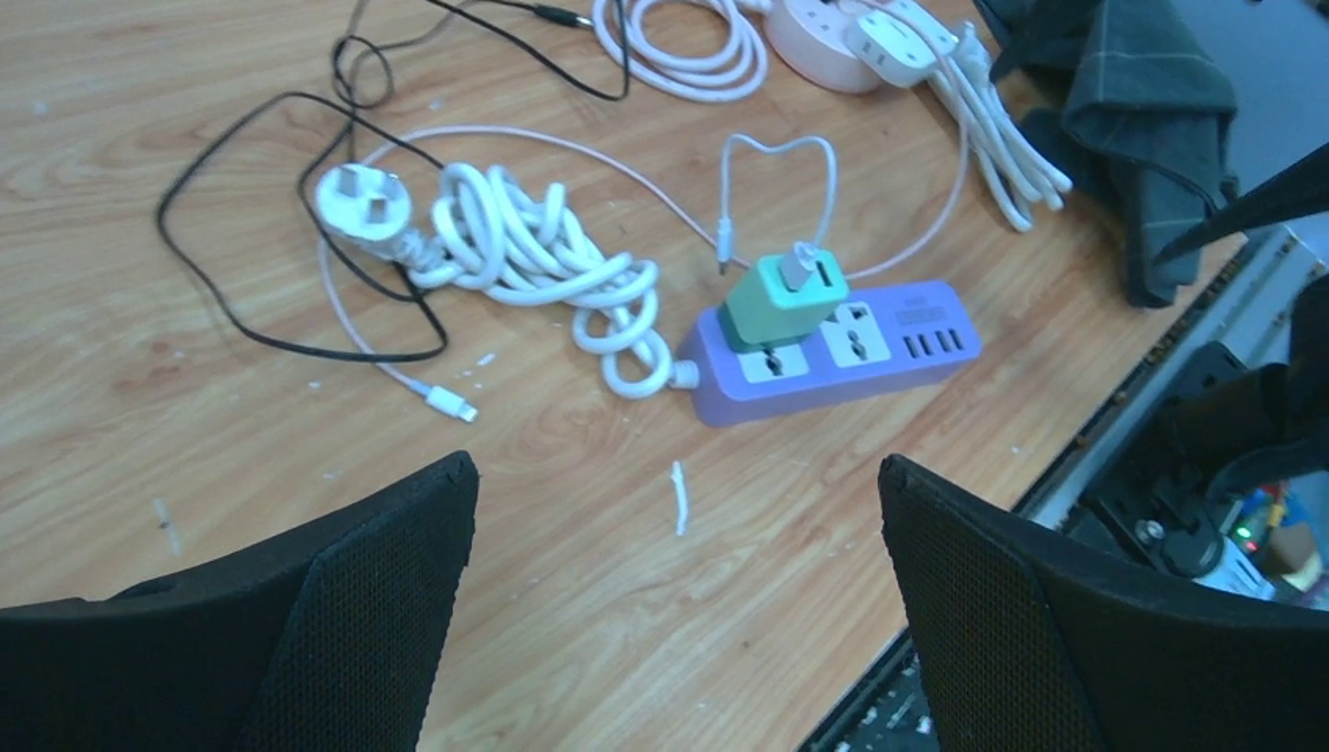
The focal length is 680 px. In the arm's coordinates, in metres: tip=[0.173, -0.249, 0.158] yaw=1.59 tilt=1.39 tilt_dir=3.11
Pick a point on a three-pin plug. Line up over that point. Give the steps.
Three-pin plug: at (364, 204)
Going straight down, the gripper lands at: (566, 598)
Offset right in the picture ≈ -0.103 m
Offset up in the picture ≈ 0.133 m
Picture right, in the arm's axes = (cos(yaw), sin(yaw)) = (cos(1.59), sin(1.59)) = (-0.019, 1.000)
Picture up, in the arm's axes = (-sin(yaw), cos(yaw)) = (-1.000, -0.019)
Move = offset right · picture right + offset up · picture up = -0.103 · (-0.019, 1.000) + 0.133 · (-1.000, -0.019) = (-0.131, -0.106) m
Target = tip + move = (0.173, -0.249) + (-0.131, -0.106) = (0.042, -0.355) m
Distance to move = √((-0.131)² + (-0.106)²) = 0.169 m
Already lined up (within 0.02 m)? 0.169 ≥ 0.02, so no
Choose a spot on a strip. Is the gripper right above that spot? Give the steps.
Strip: at (854, 368)
Going straight down, the gripper lands at: (566, 598)
Offset right in the picture ≈ 0.122 m
Offset up in the picture ≈ 0.112 m
Picture right, in the arm's axes = (cos(yaw), sin(yaw)) = (cos(1.59), sin(1.59)) = (-0.019, 1.000)
Picture up, in the arm's axes = (-sin(yaw), cos(yaw)) = (-1.000, -0.019)
Move = offset right · picture right + offset up · picture up = 0.122 · (-0.019, 1.000) + 0.112 · (-1.000, -0.019) = (-0.114, 0.120) m
Target = tip + move = (0.173, -0.249) + (-0.114, 0.120) = (0.059, -0.129) m
Distance to move = √((-0.114)² + 0.120²) = 0.166 m
Lined up (within 0.02 m)? 0.166 ≥ 0.02, so no
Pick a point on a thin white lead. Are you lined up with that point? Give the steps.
Thin white lead: at (779, 149)
Going straight down, the gripper lands at: (566, 598)
Offset right in the picture ≈ 0.099 m
Offset up in the picture ≈ 0.273 m
Picture right, in the arm's axes = (cos(yaw), sin(yaw)) = (cos(1.59), sin(1.59)) = (-0.019, 1.000)
Picture up, in the arm's axes = (-sin(yaw), cos(yaw)) = (-1.000, -0.019)
Move = offset right · picture right + offset up · picture up = 0.099 · (-0.019, 1.000) + 0.273 · (-1.000, -0.019) = (-0.275, 0.094) m
Target = tip + move = (0.173, -0.249) + (-0.275, 0.094) = (-0.102, -0.155) m
Distance to move = √((-0.275)² + 0.094²) = 0.291 m
Lined up (within 0.02 m)? 0.291 ≥ 0.02, so no
